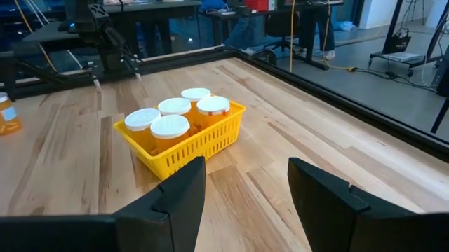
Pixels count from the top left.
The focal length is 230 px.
Question: Are the gripper's fingertips right or left of the round white cap @ x=175, y=106 from this viewpoint?
(a) right
(b) left
Answer: (a)

Question: What's the sideways direction that gets the gripper clear of the basket @ x=215, y=137?
(a) right
(b) left
Answer: (a)

